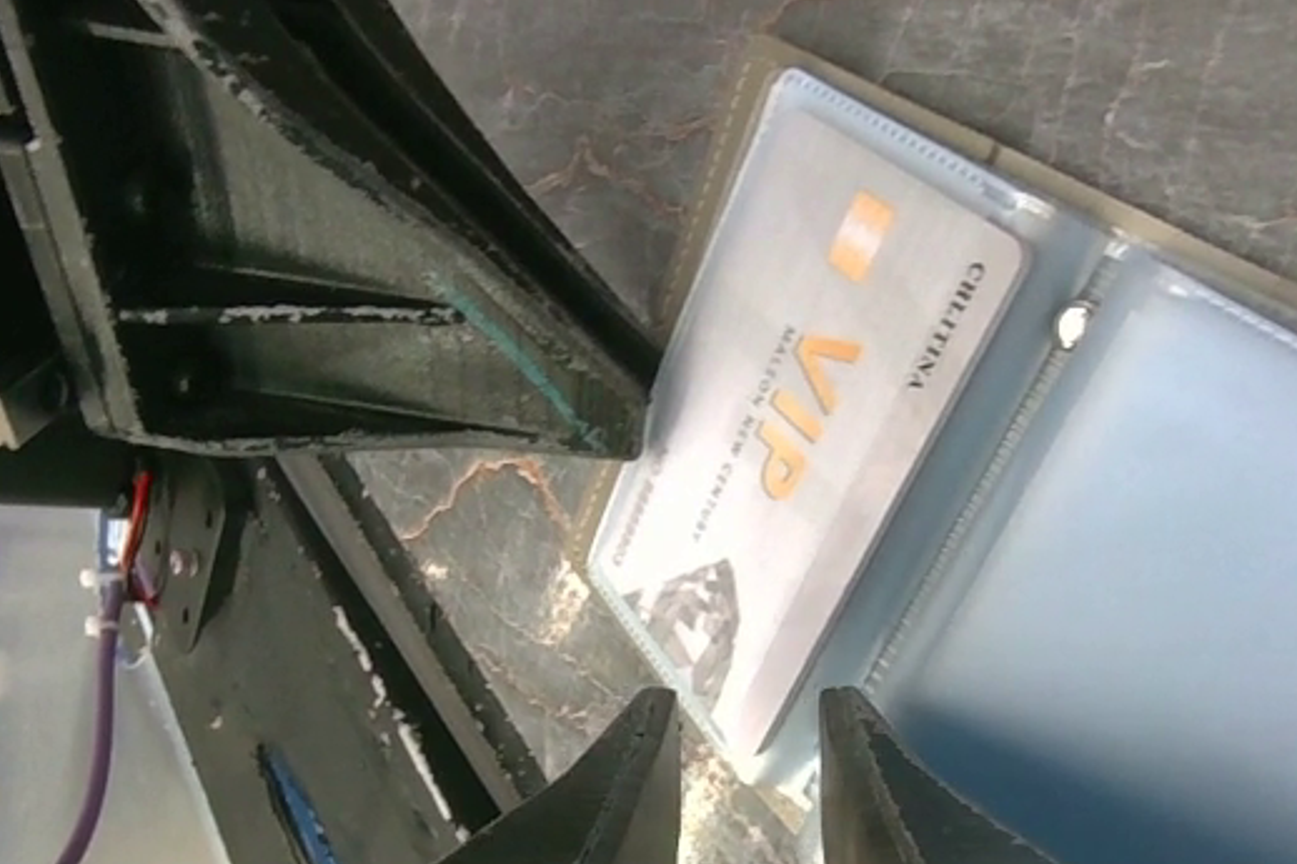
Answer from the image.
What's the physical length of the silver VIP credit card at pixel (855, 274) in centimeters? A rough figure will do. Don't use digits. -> nine centimetres
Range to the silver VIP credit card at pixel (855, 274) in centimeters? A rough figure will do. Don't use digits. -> fifteen centimetres
